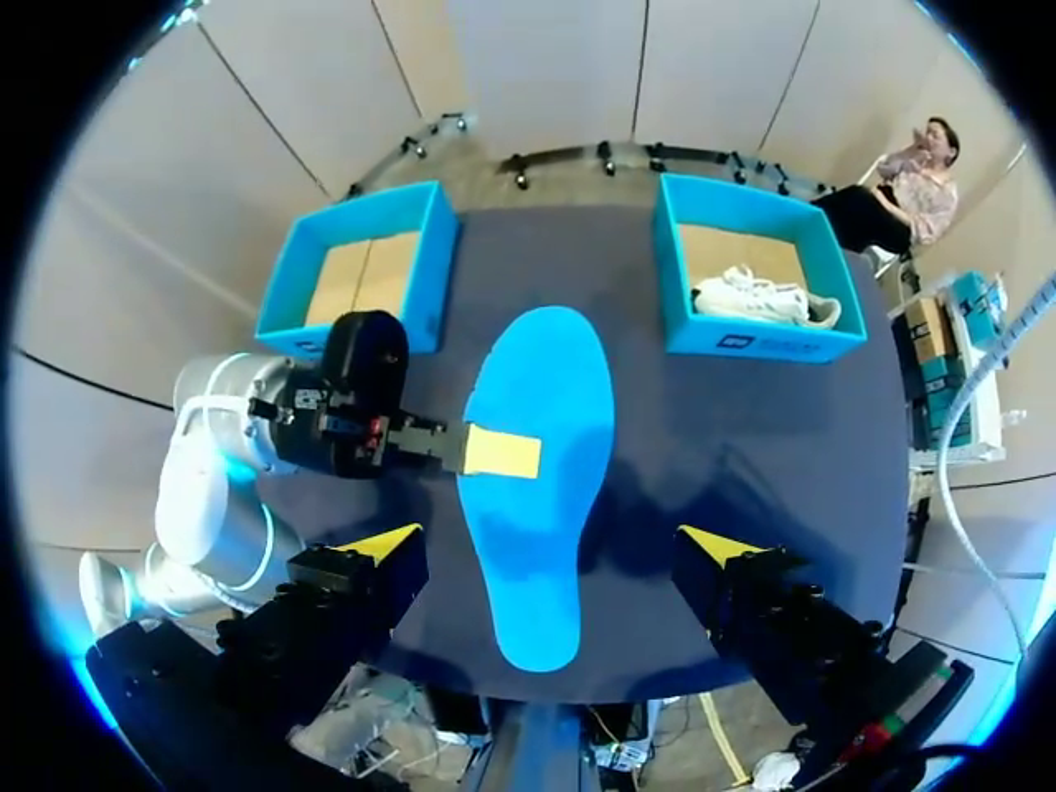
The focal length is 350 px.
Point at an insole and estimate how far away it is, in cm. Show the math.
Position in the image: (545, 383)
Opposite edges: (457, 480), (597, 494)
Size in the image = √((597 - 457)² + (494 - 480)²) = 141 px
True size ≈ 8.0 cm
Depth = focal length · true size / size in the image = 350 · 8.0 / 141 = 19.9 cm
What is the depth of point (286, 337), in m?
0.50
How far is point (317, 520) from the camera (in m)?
0.55
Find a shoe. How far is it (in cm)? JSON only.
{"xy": [738, 296], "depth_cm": 50.3}
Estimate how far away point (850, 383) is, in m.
0.54
